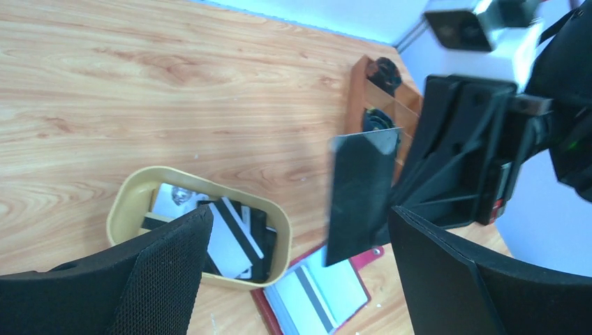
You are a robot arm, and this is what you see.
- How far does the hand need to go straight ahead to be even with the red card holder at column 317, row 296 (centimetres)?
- 4 cm
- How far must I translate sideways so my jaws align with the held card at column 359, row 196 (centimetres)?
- right: 4 cm
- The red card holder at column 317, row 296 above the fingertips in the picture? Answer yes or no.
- no
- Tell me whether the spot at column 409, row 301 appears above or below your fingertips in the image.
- below
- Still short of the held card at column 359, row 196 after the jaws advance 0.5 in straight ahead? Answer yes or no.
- yes
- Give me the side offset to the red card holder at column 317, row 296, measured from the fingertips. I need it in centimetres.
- right: 2 cm
